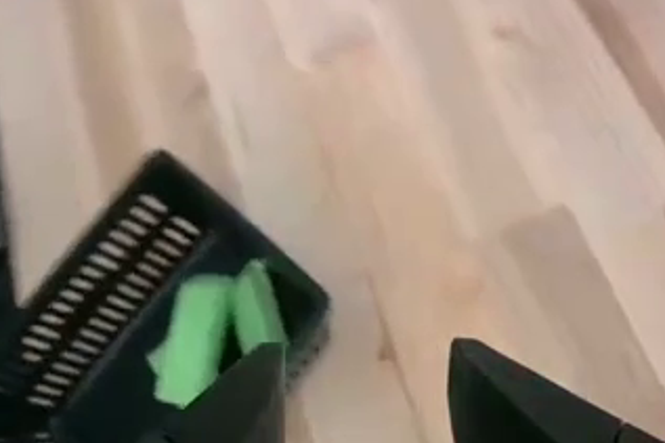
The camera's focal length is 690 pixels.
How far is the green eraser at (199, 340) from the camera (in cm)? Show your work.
Actual size ≈ 2.6 cm
Endpoints: (168, 333), (223, 347)
Apparent size = √((223 − 168)² + (347 − 333)²) = 57 px
Distance from the camera = focal length × actual size / apparent size = 690 × 2.6 / 57 = 31.5 cm
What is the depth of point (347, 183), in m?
0.318
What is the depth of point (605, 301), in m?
0.261
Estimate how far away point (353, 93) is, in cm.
33.1
